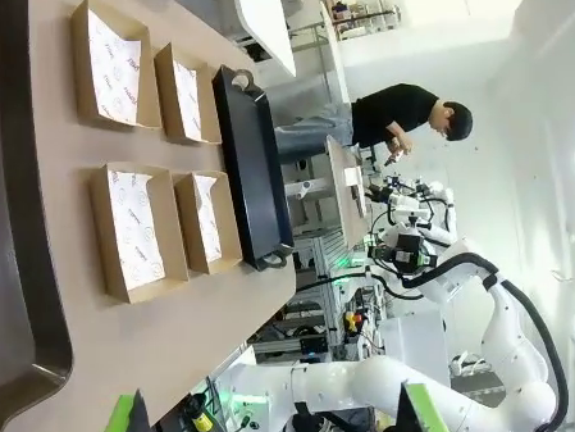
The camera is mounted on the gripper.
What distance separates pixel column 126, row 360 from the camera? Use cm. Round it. Around 45 cm
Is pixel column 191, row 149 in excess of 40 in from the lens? No
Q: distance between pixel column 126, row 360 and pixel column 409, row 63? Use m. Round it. Around 4.33 m
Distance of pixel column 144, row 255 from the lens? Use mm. Around 521 mm
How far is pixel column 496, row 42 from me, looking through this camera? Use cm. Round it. Around 388 cm
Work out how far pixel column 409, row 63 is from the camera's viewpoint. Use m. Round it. Around 4.23 m
